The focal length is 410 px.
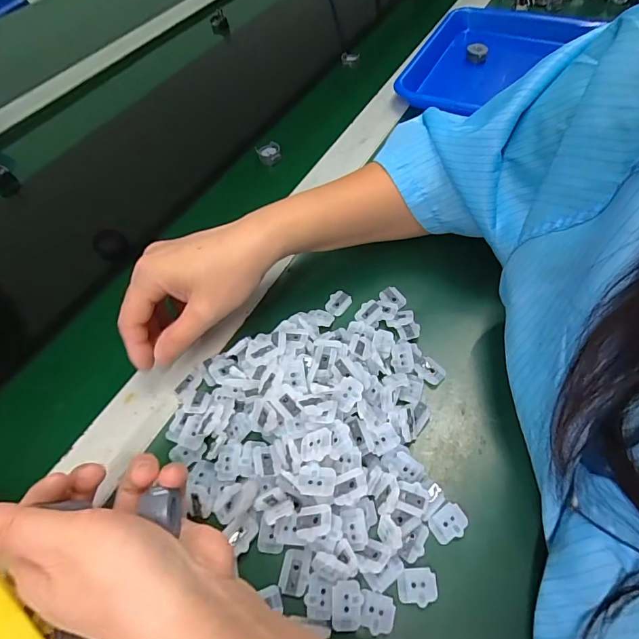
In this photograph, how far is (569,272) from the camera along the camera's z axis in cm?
20.1

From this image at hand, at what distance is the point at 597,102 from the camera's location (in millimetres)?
194

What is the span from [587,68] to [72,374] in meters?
0.429

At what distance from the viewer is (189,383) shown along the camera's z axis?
32.6cm

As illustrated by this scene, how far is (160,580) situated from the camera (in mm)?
192

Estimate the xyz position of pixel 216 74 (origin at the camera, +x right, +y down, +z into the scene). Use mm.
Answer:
(-184, -448, 727)

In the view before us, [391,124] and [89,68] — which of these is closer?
[391,124]

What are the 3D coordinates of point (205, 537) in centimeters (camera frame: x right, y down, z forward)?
(-5.5, 10.8, 22.7)

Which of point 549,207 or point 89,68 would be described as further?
point 89,68

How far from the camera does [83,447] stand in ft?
1.045

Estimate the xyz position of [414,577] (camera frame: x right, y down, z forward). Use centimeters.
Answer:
(5.6, 14.4, 24.6)

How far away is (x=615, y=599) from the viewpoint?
0.170 meters

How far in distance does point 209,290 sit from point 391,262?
0.563ft

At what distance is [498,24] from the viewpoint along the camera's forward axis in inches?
20.14

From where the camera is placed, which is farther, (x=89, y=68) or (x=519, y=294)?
(x=89, y=68)

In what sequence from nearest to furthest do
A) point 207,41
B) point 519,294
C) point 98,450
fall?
point 519,294
point 98,450
point 207,41

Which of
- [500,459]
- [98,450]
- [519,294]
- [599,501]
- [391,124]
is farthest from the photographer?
[391,124]

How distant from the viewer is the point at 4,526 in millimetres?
203

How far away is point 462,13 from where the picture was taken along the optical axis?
519 mm

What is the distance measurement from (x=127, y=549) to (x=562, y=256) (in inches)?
9.82

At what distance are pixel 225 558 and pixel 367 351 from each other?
0.149 meters

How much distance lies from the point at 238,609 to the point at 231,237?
20.0 cm

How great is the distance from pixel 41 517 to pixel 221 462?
0.336 ft
